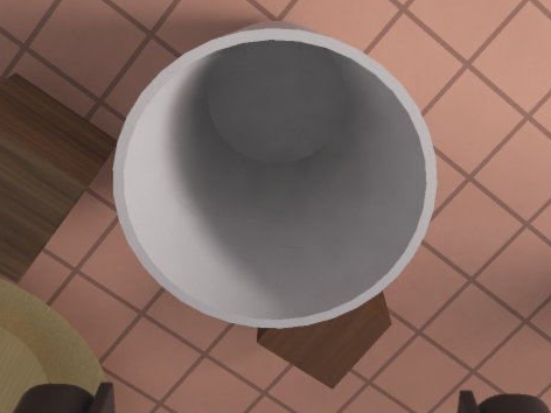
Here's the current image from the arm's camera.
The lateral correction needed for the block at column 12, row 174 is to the left.
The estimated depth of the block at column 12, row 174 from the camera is 9.4 inches.
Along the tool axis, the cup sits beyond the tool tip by 6.5 inches.
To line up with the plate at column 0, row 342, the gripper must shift left.
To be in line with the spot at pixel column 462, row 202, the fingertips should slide 3.0 inches right.
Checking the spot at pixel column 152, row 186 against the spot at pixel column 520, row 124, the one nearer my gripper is the spot at pixel column 152, row 186.
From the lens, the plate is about 12.3 inches away.
